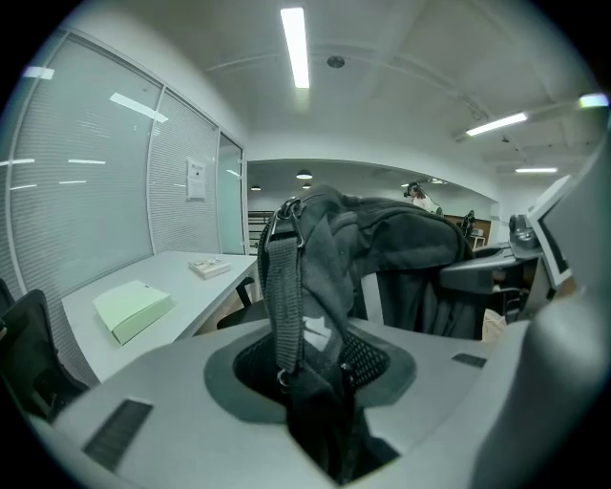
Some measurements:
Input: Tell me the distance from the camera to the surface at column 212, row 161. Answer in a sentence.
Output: Looking through the camera, the surface at column 212, row 161 is about 161 cm away.
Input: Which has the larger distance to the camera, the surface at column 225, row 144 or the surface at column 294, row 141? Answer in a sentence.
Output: Comparing the surface at column 294, row 141 and the surface at column 225, row 144, the more distant object is the surface at column 294, row 141.
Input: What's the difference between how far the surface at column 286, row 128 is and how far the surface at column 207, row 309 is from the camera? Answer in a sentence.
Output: How much farther the surface at column 286, row 128 is than the surface at column 207, row 309 from the camera: 196 cm.
